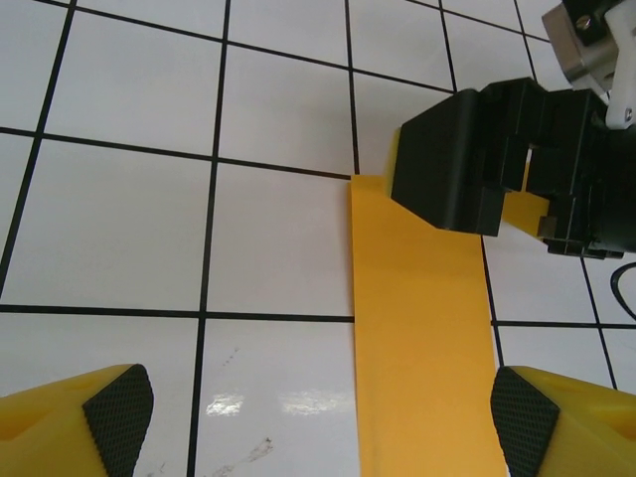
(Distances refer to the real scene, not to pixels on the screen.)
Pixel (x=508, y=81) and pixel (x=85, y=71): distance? 0.245 meters
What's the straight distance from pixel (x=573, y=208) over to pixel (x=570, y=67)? 0.078 meters
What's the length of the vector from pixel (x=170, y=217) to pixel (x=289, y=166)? 0.086 meters
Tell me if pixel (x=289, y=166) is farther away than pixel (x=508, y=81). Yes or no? yes
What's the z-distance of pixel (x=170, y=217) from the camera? 0.233 meters
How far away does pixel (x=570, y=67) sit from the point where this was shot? 0.184 meters
